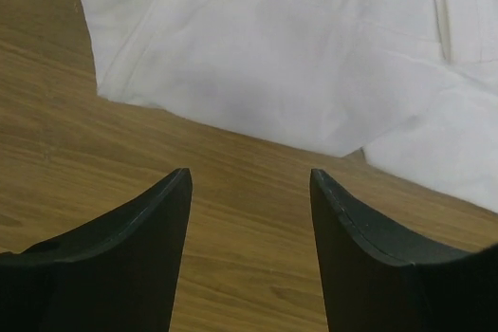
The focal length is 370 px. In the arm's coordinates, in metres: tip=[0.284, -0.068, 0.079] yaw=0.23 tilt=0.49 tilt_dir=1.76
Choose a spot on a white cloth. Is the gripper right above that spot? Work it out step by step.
White cloth: at (392, 27)
Spot straight below the gripper: (251, 123)
Gap right in the image ≈ 0.072 m
Gap up in the image ≈ 0.051 m
Image right, in the arm's axes = (cos(yaw), sin(yaw)) = (cos(0.23), sin(0.23)) = (0.974, 0.228)
Image up, in the arm's axes = (-sin(yaw), cos(yaw)) = (-0.228, 0.974)
Move = gap right × image right + gap up × image up = 0.072 × (0.974, 0.228) + 0.051 × (-0.228, 0.974) = (0.058, 0.066) m
New position = tip + move = (0.284, -0.068) + (0.058, 0.066) = (0.342, -0.002) m
Distance to move = √(0.058² + 0.066²) = 0.088 m
Lined up (within 0.02 m)? 0.088 ≥ 0.02, so no
